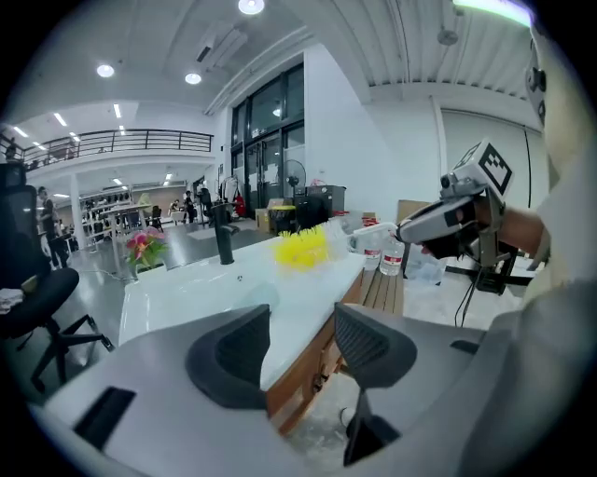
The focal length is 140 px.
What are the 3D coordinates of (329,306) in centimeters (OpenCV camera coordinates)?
(5.1, 12.5, 23.7)

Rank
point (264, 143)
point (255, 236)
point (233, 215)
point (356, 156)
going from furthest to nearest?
point (233, 215), point (264, 143), point (255, 236), point (356, 156)

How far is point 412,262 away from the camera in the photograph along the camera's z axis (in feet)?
5.082

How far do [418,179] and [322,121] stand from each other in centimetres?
199.7

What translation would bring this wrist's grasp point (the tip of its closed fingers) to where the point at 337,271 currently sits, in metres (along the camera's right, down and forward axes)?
(0.090, 0.041, 0.264)

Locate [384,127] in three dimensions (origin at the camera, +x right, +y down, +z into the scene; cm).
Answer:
(130.3, -173.3, 167.1)

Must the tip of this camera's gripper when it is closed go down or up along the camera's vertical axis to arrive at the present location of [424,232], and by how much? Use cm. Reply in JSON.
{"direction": "up", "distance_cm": 5.9}

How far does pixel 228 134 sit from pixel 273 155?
2.325 m

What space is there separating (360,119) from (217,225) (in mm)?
2735

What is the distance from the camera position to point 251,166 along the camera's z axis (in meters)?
3.926

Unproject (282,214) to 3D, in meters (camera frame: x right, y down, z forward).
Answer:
(-0.323, -0.383, 2.328)

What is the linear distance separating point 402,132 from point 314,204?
5.850 ft

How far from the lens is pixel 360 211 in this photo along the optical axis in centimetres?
223.0

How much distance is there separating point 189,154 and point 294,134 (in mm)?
3925

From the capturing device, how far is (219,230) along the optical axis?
0.365 metres

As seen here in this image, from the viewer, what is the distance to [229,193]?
12.780 feet

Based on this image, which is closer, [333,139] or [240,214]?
[333,139]

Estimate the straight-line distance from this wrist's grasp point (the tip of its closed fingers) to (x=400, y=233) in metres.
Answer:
0.140

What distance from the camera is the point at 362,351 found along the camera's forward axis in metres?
0.062

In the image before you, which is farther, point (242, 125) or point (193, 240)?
point (242, 125)

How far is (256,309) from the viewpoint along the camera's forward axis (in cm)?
8.3

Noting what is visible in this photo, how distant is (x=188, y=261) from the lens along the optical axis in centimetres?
161.3

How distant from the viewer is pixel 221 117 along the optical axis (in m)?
3.806

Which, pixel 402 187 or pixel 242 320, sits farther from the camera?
pixel 402 187

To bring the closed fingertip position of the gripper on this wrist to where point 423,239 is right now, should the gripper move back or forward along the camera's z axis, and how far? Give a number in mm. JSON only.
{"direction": "forward", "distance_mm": 28}

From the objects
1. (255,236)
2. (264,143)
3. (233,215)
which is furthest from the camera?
(233,215)

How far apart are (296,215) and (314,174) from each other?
1.052m
